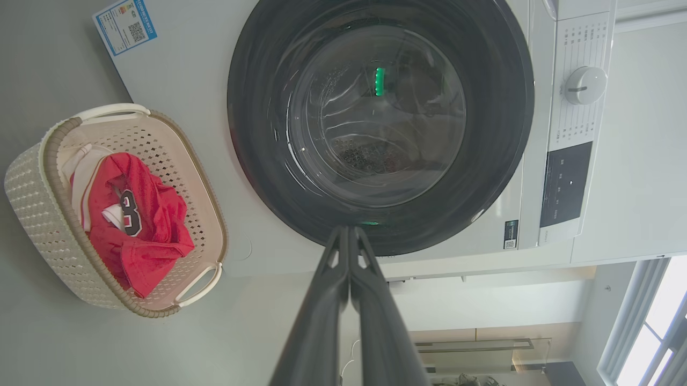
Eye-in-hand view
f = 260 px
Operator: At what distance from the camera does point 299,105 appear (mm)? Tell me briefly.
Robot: About 437 mm from the camera.
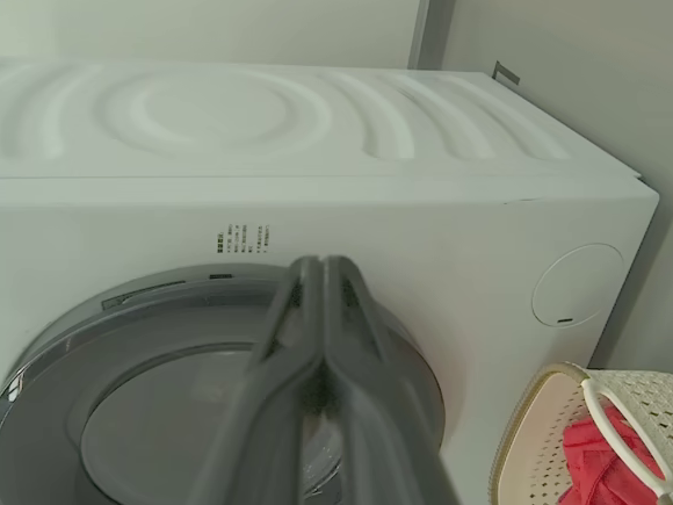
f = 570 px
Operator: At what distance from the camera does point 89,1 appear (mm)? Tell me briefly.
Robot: About 930 mm from the camera.
